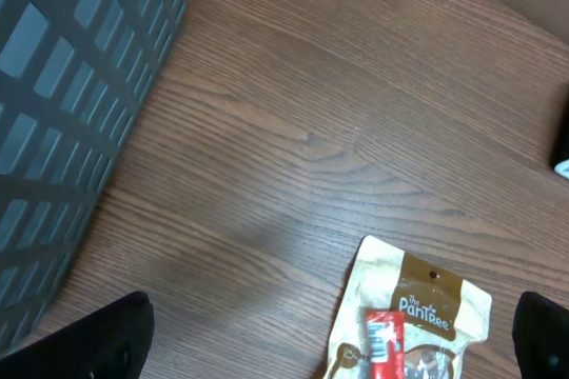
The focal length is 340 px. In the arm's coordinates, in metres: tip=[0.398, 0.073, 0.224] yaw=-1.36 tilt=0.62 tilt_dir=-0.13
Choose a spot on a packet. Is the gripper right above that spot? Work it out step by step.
Packet: pixel (395, 282)
Going straight down, the gripper lands at: (269, 256)
Gap right in the picture ≈ 0.117 m
Gap up in the picture ≈ -0.025 m
Picture right, in the arm's axes = (cos(yaw), sin(yaw)) = (cos(-1.36), sin(-1.36)) = (0.209, -0.978)
Picture up, in the arm's axes = (-sin(yaw), cos(yaw)) = (0.978, 0.209)
Move = gap right × picture right + gap up × picture up = 0.117 × (0.209, -0.978) + (-0.025) × (0.978, 0.209) = (0.000, -0.120) m
Target = tip + move = (0.398, 0.073) + (0.000, -0.120) = (0.398, -0.047) m
Distance to move = √(0.000² + (-0.120)²) = 0.120 m
Lined up (within 0.02 m)? 0.120 ≥ 0.02, so no
